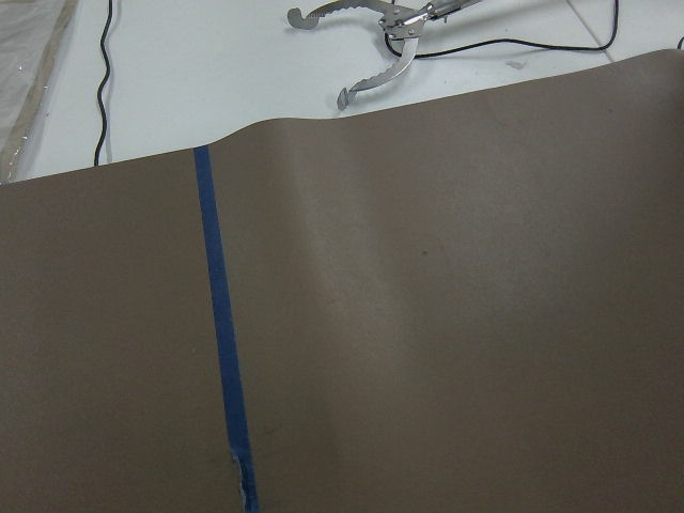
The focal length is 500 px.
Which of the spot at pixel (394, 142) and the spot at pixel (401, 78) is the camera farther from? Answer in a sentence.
Between the spot at pixel (394, 142) and the spot at pixel (401, 78), the greater distance from the camera belongs to the spot at pixel (401, 78).
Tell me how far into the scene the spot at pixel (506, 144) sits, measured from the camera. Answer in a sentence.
The range from the camera to the spot at pixel (506, 144) is 13.0 in.
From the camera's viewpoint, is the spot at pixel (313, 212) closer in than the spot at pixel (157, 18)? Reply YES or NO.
YES
